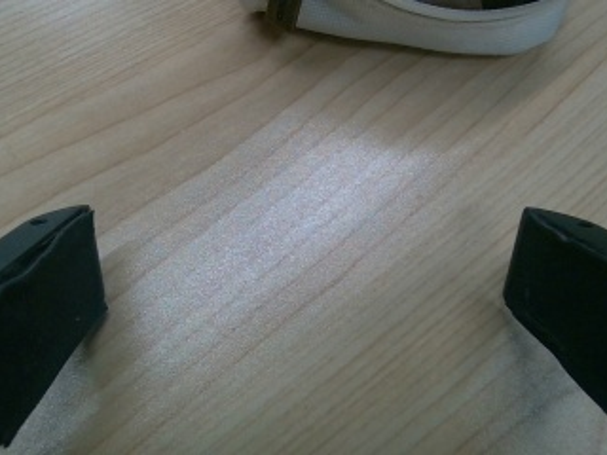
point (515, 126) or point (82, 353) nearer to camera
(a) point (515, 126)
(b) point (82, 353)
b

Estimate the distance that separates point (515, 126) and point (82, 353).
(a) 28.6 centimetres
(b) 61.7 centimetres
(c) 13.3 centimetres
c

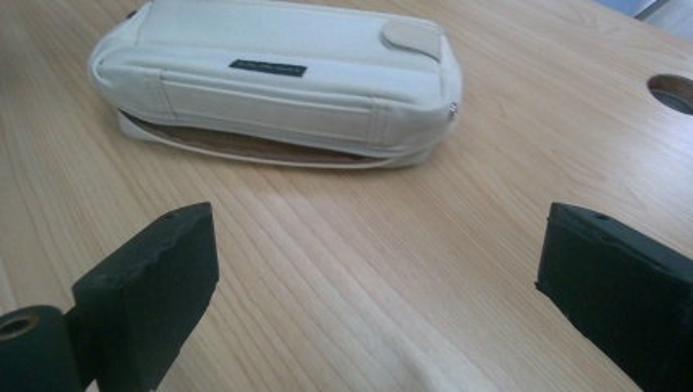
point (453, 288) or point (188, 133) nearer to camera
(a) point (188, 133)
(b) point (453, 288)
b

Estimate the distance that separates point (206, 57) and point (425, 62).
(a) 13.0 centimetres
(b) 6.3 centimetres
a

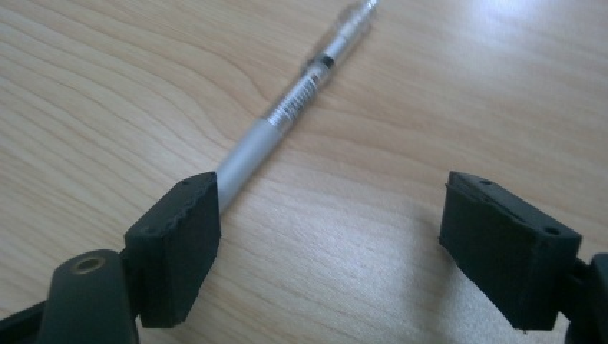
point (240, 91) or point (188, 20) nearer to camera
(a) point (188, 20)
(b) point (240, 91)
b

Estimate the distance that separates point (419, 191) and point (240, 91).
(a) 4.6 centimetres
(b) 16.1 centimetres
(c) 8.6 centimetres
c

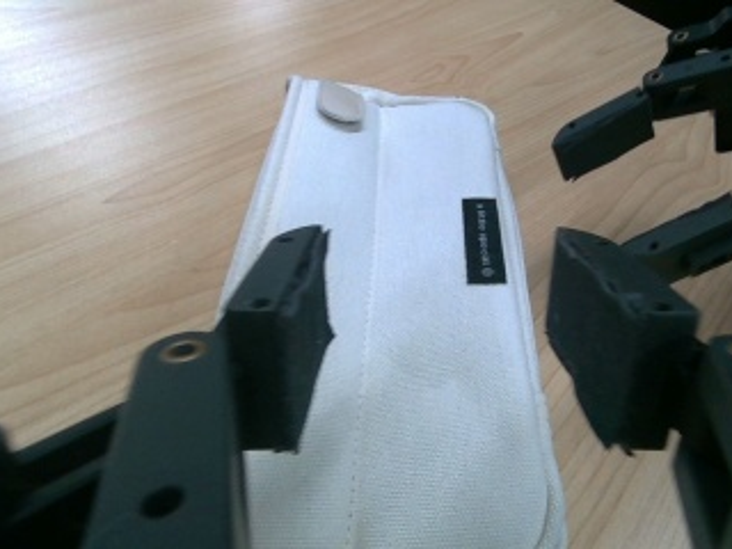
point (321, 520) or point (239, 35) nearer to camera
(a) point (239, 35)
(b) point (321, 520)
b

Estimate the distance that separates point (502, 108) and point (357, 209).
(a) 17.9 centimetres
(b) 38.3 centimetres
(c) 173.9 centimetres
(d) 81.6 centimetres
a

